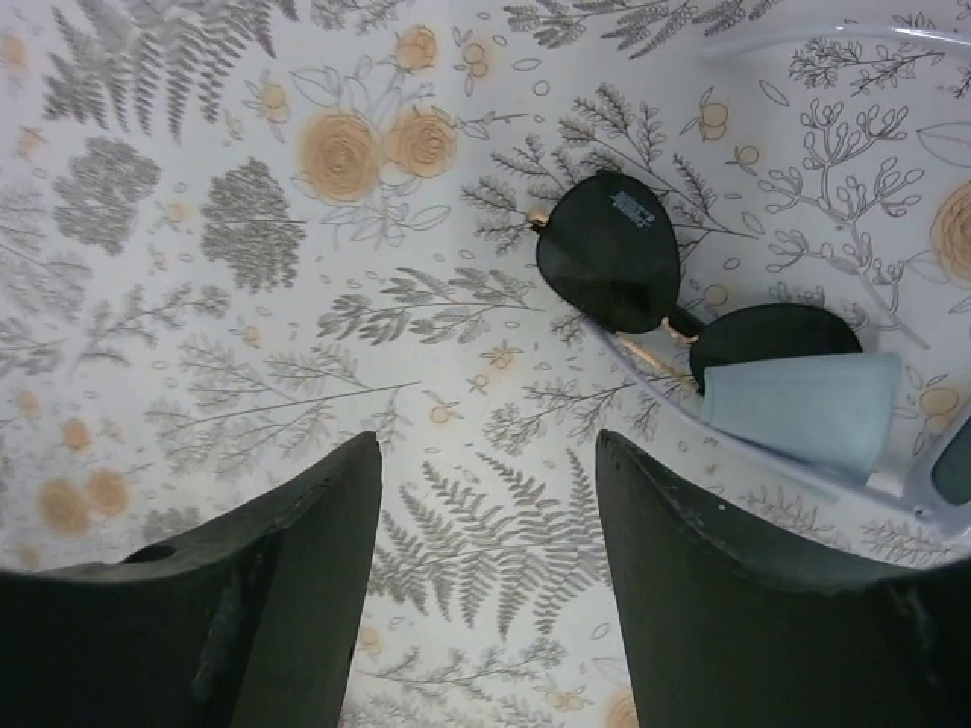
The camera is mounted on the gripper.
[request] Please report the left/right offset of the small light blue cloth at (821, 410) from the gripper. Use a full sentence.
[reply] The side offset from the fingertips to the small light blue cloth at (821, 410) works out to 0.122 m right.
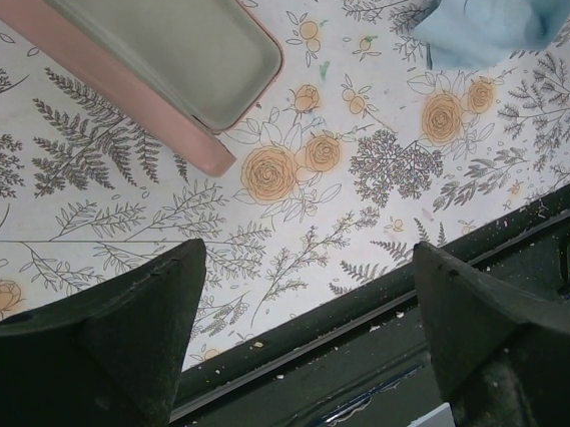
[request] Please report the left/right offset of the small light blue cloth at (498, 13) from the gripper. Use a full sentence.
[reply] The side offset from the fingertips to the small light blue cloth at (498, 13) works out to 0.139 m right.
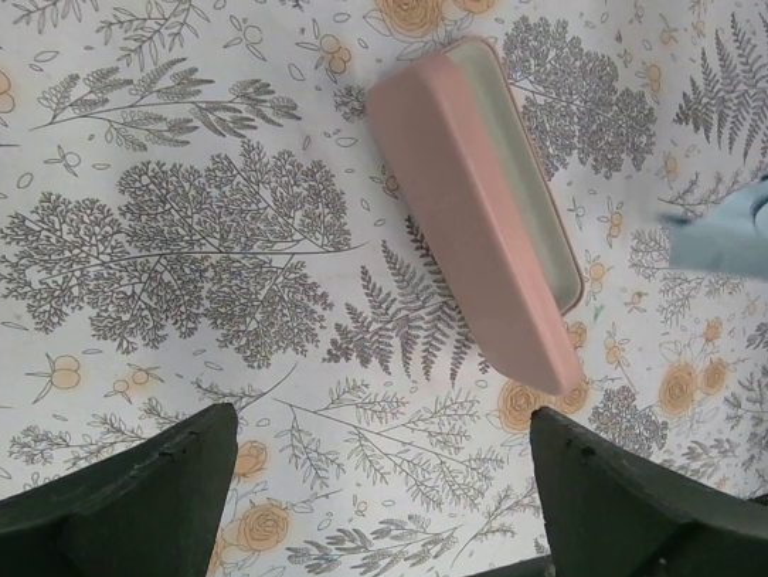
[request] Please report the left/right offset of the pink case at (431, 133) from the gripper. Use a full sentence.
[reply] The side offset from the fingertips to the pink case at (431, 133) works out to 0.019 m right.
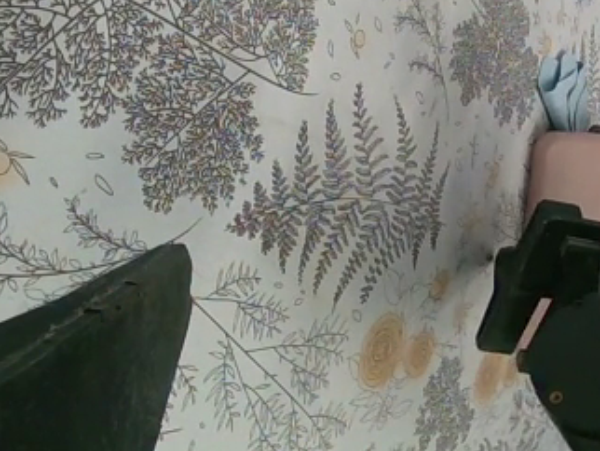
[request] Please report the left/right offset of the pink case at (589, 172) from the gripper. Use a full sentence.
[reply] The side offset from the fingertips to the pink case at (589, 172) works out to 0.120 m right.
